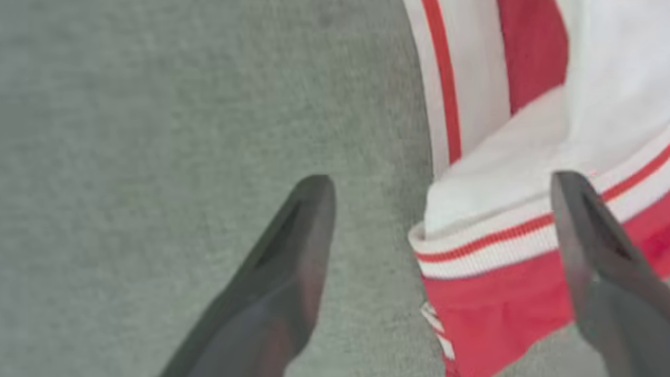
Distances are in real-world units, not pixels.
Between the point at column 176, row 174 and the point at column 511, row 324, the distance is 0.117 metres.
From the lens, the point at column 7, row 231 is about 0.185 metres away.
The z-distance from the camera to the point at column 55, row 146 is 0.173 metres.
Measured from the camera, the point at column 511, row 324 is 0.186 metres away.
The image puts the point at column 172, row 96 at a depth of 0.164 metres.
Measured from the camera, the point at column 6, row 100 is 0.169 metres away.
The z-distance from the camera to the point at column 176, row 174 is 0.174 metres.
